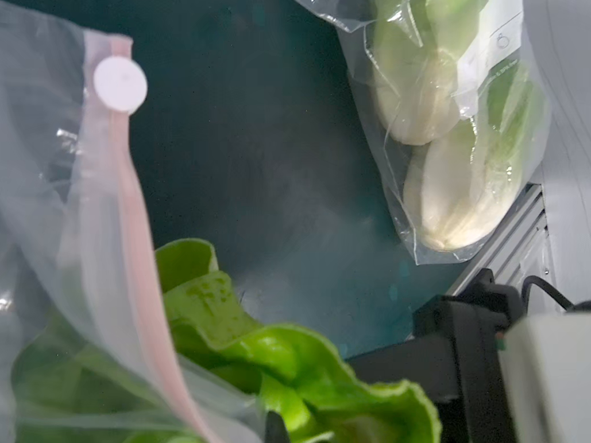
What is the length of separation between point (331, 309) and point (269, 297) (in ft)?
0.240

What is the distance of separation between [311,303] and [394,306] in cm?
11.9

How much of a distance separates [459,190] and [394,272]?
102 mm

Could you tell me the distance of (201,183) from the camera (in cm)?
26.3

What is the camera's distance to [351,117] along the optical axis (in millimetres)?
357

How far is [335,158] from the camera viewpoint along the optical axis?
346 mm

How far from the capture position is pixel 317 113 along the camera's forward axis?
329mm

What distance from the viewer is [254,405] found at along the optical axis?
0.342ft

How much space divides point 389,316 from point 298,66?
0.820 ft

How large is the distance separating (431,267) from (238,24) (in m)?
0.325

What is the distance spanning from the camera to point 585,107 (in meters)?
0.574

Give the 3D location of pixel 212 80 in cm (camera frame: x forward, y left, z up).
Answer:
(26.3, 5.9, 9.2)

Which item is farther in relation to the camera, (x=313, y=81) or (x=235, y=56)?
(x=313, y=81)

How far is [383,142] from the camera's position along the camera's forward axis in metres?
0.373

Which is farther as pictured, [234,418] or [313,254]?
[313,254]

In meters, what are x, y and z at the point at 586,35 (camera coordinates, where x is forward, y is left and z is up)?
(0.539, -0.375, 0.228)

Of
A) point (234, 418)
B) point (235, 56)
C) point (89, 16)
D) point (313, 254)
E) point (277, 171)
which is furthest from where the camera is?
point (313, 254)

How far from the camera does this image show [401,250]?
0.418 metres

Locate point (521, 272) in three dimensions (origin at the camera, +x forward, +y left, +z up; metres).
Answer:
(0.624, -0.340, -0.072)

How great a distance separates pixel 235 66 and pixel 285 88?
0.155 ft

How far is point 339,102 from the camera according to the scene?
1.131ft

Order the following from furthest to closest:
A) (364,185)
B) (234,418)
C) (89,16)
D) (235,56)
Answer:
(364,185) → (235,56) → (89,16) → (234,418)

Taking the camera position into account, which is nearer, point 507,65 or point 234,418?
point 234,418
